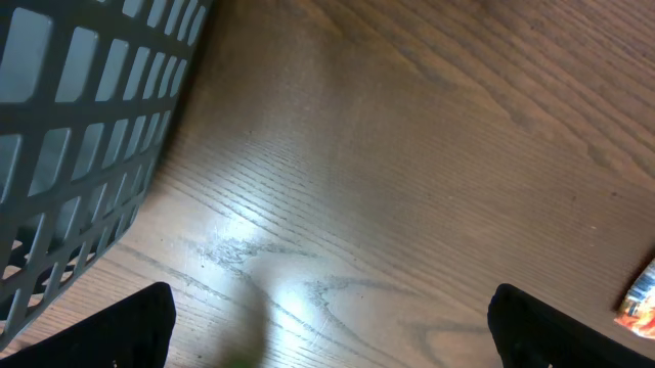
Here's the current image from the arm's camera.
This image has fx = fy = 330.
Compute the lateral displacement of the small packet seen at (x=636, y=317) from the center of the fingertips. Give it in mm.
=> right: 311 mm
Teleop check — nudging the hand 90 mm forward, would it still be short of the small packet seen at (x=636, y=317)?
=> yes
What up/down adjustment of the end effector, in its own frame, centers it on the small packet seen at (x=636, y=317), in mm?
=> down: 196 mm
